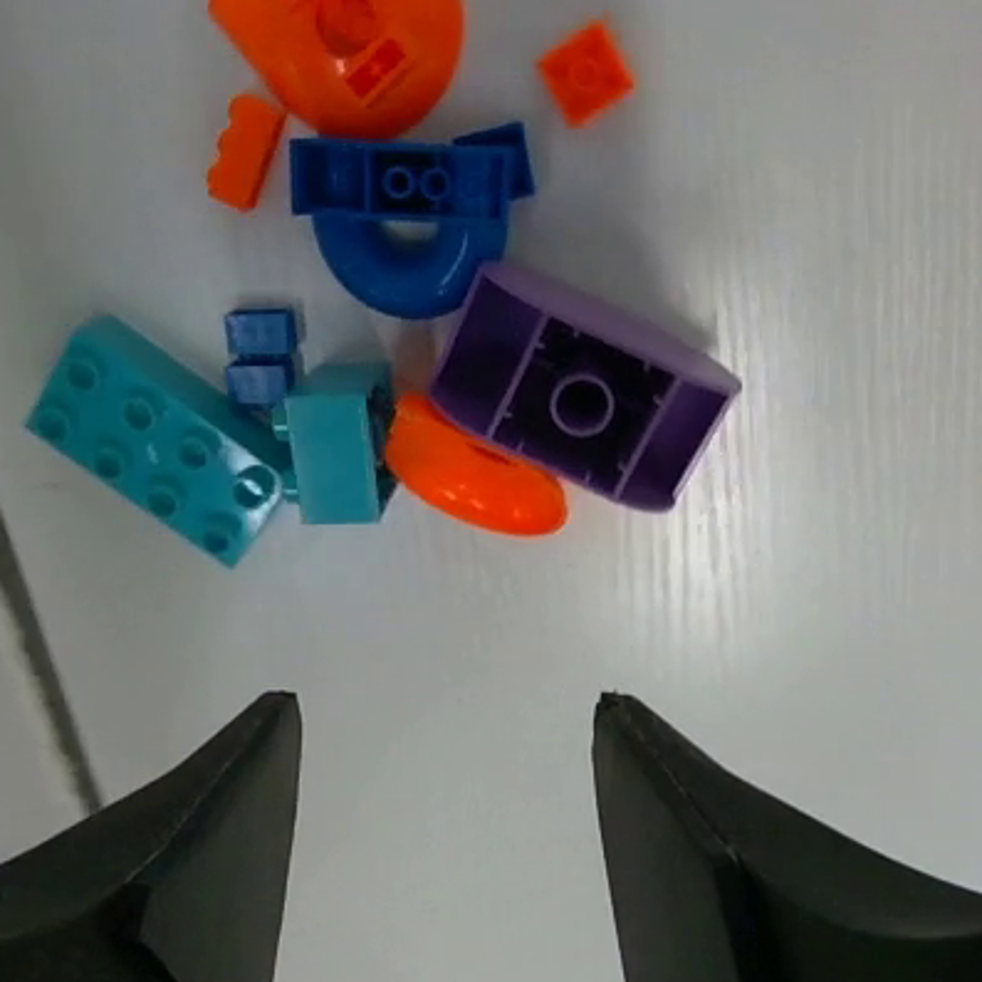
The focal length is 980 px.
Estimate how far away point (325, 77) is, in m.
0.211
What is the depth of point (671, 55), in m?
0.210
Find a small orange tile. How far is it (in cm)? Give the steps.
Pixel: (584, 75)
Opposite edges: (551, 92), (622, 57)
Size in the image = √((622 - 551)² + (92 - 57)²) = 79 px
Actual size ≈ 1.7 cm
Depth = focal length × actual size / size in the image = 980 × 1.7 / 79 = 21.1 cm
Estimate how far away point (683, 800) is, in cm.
10.0
